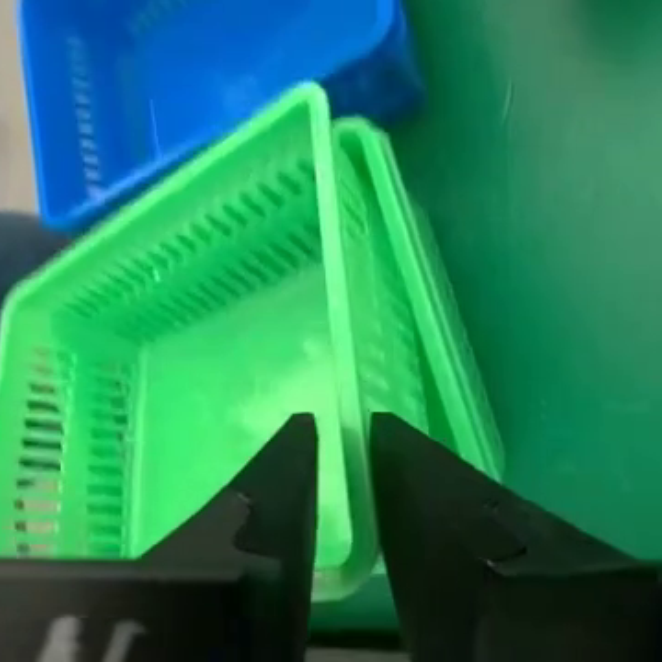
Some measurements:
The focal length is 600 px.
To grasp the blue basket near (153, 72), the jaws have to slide left.
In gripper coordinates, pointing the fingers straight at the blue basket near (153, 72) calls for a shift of 76 mm left and 74 mm up.
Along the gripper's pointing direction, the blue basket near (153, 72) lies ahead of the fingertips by 227 mm.
